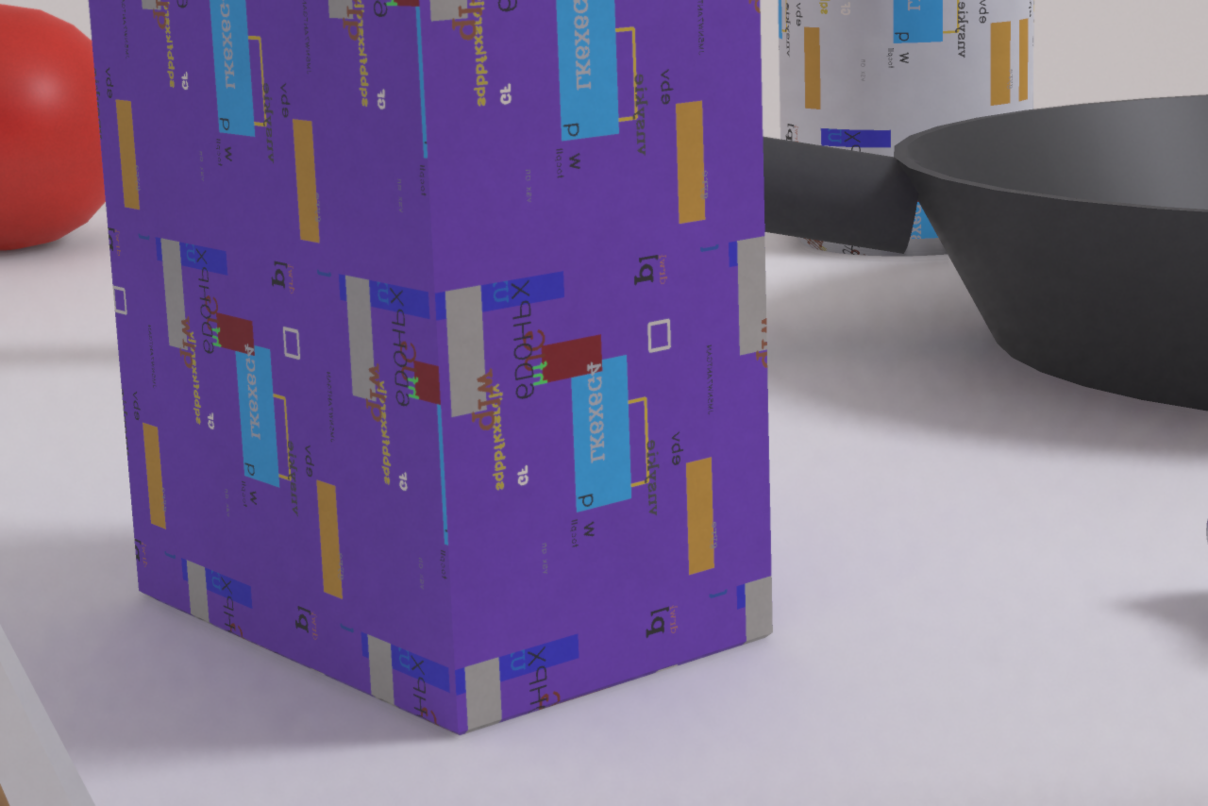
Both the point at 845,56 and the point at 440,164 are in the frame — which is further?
the point at 845,56

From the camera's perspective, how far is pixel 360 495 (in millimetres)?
316

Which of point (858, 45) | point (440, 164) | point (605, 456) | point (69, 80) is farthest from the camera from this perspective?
point (69, 80)

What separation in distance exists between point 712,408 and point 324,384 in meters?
0.055

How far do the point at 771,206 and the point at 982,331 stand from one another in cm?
6.7

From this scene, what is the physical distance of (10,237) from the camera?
71.9 centimetres

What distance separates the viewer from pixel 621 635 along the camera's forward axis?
32.3 centimetres

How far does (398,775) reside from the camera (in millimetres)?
295

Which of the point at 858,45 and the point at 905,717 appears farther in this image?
the point at 858,45

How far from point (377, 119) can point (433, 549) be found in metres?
0.057

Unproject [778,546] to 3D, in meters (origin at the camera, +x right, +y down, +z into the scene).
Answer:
(0.029, 0.024, 0.388)

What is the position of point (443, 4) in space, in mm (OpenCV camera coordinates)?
(-20, -50, 287)

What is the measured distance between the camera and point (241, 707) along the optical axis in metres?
0.322

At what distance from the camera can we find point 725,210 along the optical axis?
32.3 cm

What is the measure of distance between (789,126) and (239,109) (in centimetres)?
37.3

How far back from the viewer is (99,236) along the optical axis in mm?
762

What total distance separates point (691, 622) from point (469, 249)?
69 millimetres

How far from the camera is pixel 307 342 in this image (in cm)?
32.0

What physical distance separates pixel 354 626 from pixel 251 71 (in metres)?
0.079

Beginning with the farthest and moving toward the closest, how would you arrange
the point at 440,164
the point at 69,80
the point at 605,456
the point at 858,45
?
the point at 69,80 → the point at 858,45 → the point at 605,456 → the point at 440,164

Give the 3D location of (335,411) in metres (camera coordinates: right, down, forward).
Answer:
(-0.037, 0.001, 0.317)

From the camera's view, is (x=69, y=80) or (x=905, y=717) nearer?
(x=905, y=717)

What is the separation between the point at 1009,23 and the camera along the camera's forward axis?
65.6 centimetres
